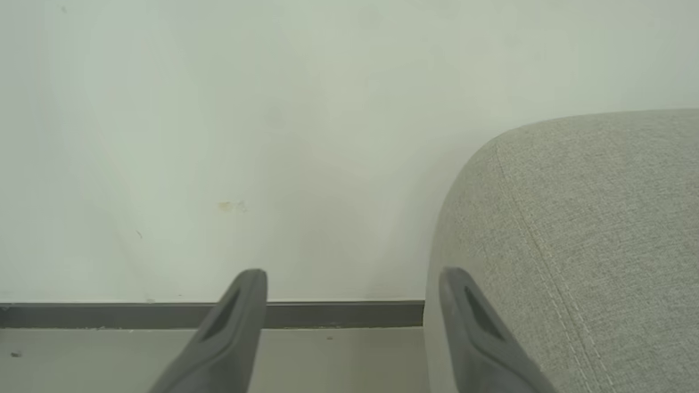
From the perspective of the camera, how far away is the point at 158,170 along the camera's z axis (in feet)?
1.721

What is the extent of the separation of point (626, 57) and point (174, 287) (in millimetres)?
611

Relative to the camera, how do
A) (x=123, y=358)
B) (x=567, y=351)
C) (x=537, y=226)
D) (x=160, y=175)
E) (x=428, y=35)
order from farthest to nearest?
(x=123, y=358) → (x=160, y=175) → (x=428, y=35) → (x=537, y=226) → (x=567, y=351)

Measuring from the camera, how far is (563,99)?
0.440 meters

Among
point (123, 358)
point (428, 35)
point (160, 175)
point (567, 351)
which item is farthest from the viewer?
point (123, 358)

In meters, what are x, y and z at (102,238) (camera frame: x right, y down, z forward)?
(-0.329, 0.056, 0.585)

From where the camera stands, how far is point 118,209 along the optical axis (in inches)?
21.95

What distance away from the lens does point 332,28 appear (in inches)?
17.00

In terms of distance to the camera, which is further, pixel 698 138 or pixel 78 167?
pixel 78 167

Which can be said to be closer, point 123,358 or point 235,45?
point 235,45

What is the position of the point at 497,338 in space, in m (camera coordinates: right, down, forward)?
(0.029, 0.027, 0.080)

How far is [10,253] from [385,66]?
0.573 m

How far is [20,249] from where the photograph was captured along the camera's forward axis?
0.605m

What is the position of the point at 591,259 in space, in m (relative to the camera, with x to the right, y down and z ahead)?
(0.122, 0.031, 0.211)

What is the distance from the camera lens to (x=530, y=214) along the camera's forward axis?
26.6cm

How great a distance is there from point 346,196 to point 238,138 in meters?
0.135

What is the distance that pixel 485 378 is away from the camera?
7.1 centimetres

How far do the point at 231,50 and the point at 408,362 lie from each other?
0.438 meters

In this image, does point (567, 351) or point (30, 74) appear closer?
point (567, 351)

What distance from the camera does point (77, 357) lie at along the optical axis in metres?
0.627

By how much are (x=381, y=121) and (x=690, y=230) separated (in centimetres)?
31.3

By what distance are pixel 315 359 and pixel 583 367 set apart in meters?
0.481

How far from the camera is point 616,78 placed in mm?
425
